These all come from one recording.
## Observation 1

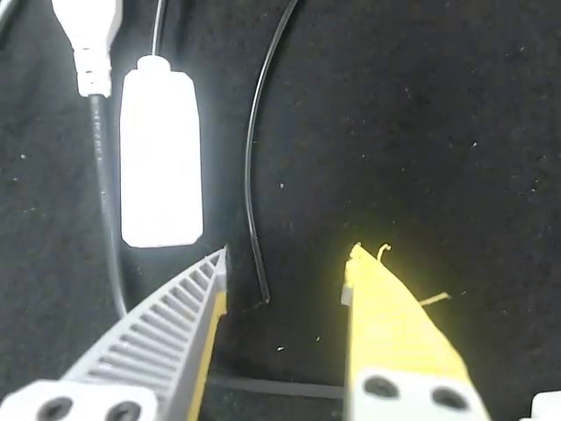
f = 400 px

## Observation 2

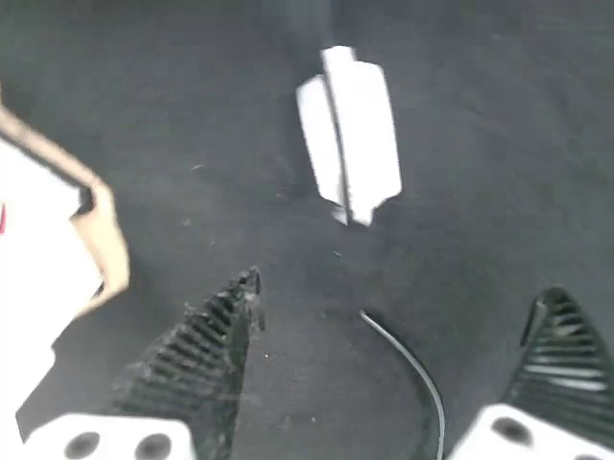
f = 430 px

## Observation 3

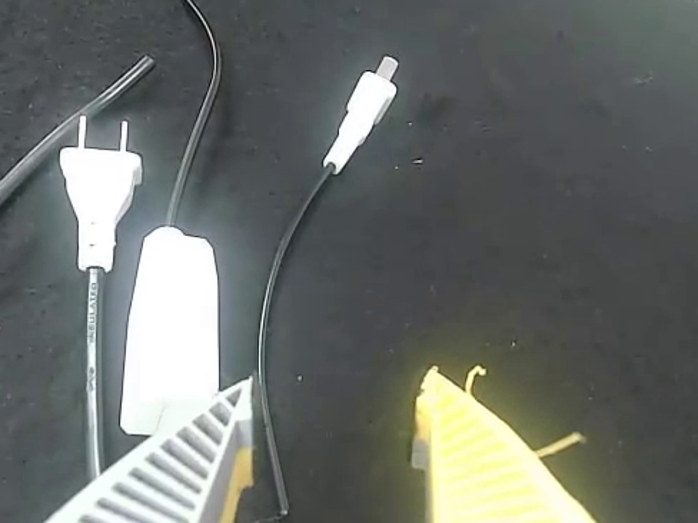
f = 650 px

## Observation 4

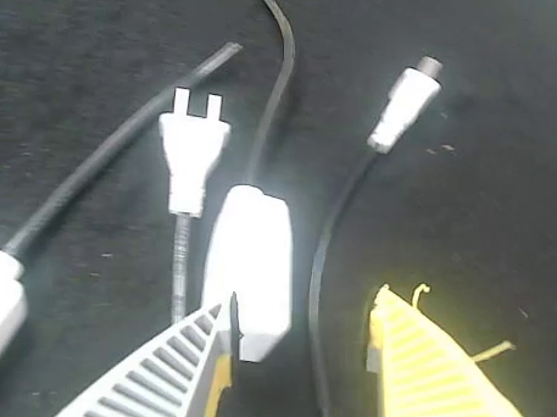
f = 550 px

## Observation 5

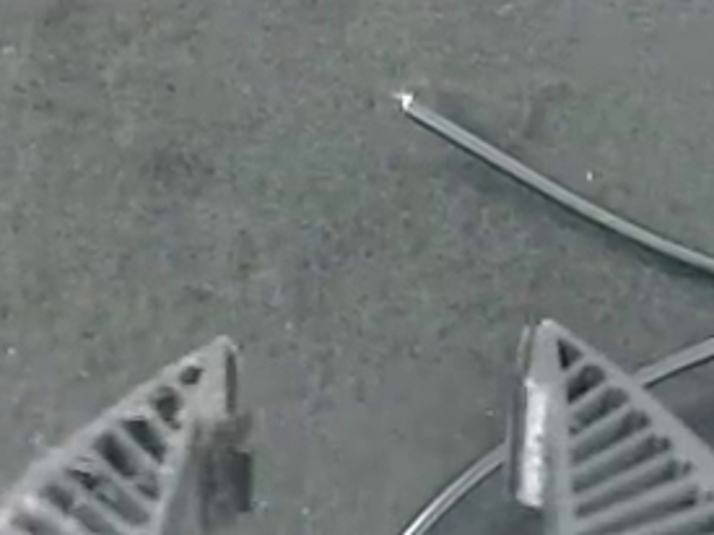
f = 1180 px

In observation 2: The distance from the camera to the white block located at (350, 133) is 7.4 in.
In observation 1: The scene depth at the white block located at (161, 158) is 4.6 in.
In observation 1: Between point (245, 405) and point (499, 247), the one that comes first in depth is point (245, 405).
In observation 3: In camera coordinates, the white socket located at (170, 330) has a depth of 6.4 in.
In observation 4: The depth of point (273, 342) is 6.6 in.
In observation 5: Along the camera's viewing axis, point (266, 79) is 8.8 in out.
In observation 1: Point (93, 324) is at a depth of 5.3 in.
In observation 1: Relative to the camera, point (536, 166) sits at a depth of 6.6 in.
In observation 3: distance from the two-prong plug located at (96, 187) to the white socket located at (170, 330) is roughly 2.4 in
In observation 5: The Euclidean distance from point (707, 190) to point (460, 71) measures 2.0 in.
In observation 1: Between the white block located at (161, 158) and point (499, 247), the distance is 5.3 in.
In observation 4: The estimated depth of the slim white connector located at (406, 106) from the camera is 10.1 in.
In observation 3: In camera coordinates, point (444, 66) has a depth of 11.9 in.
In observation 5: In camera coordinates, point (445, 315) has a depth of 7.9 in.
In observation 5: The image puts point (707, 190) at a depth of 8.2 in.
